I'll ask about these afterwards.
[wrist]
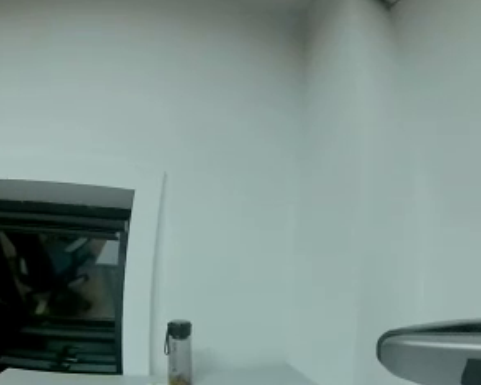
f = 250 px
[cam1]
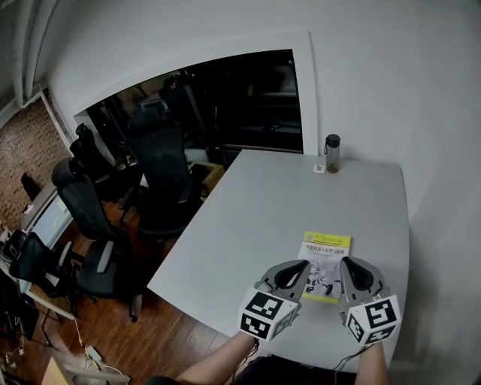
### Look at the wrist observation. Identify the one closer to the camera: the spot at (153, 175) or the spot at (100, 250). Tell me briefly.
Should be the spot at (153, 175).

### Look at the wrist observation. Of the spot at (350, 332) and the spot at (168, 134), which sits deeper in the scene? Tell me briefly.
The spot at (168, 134), by depth.

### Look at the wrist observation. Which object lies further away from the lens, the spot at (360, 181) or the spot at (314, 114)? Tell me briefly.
I'd go with the spot at (314, 114).

